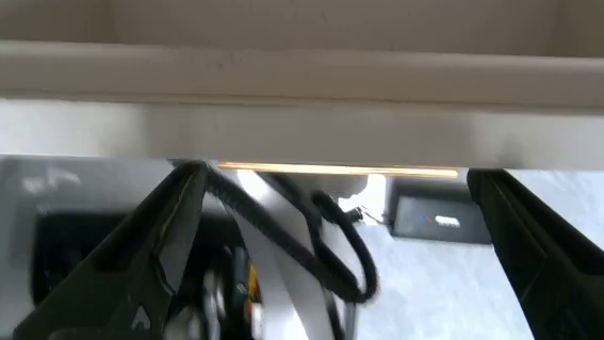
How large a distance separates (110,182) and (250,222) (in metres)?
0.190

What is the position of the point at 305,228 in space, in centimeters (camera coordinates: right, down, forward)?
(0.5, 8.2, 48.5)

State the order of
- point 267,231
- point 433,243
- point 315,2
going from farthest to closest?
point 433,243, point 267,231, point 315,2

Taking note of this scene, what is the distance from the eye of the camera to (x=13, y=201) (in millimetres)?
456

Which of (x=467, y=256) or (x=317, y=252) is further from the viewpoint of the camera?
(x=467, y=256)

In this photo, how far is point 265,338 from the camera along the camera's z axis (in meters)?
0.515

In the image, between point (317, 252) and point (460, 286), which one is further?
point (460, 286)

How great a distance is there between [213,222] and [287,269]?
0.399ft

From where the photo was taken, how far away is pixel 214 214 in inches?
18.65

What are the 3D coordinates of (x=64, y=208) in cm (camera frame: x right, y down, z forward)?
(-31.9, 5.2, 47.6)

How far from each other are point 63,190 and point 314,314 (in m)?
0.383

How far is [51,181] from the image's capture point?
0.460 metres

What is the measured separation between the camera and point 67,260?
1.655 ft

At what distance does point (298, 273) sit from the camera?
49.5cm

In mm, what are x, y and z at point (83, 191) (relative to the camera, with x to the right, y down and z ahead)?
(-287, 28, 465)

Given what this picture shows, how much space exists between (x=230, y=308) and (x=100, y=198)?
0.267 m

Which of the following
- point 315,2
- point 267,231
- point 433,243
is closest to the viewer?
point 315,2

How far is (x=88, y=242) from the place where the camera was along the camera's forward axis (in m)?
0.494

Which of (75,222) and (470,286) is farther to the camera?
(470,286)

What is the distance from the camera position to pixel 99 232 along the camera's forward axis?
0.489 metres

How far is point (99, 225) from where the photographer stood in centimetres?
48.6

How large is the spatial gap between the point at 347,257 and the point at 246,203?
0.225 meters
